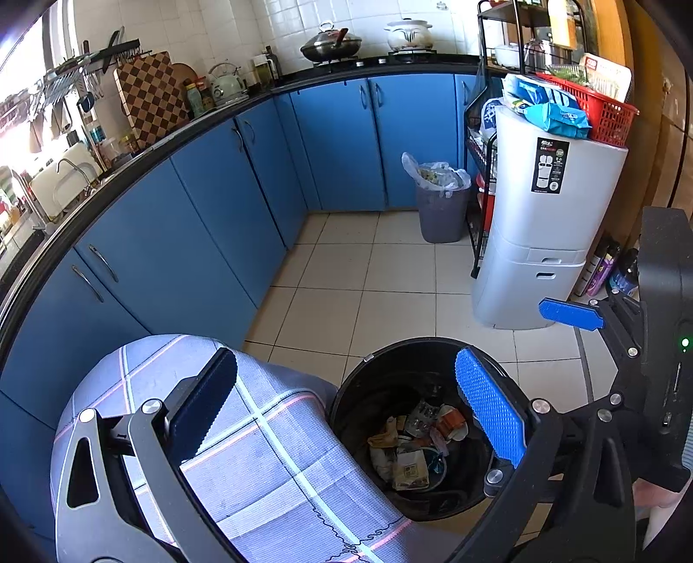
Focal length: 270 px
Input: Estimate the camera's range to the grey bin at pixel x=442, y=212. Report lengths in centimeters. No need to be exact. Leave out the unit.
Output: 105
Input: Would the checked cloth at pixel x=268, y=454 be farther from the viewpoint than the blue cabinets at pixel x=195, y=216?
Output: nope
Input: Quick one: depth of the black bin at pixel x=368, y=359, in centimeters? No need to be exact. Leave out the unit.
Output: 30
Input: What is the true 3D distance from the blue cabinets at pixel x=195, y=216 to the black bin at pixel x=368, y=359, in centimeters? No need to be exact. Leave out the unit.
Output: 68
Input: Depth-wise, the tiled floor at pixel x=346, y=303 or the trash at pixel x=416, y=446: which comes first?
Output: trash
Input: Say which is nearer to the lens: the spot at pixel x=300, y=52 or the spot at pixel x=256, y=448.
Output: spot at pixel x=256, y=448
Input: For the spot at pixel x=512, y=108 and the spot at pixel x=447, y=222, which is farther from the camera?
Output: spot at pixel x=447, y=222
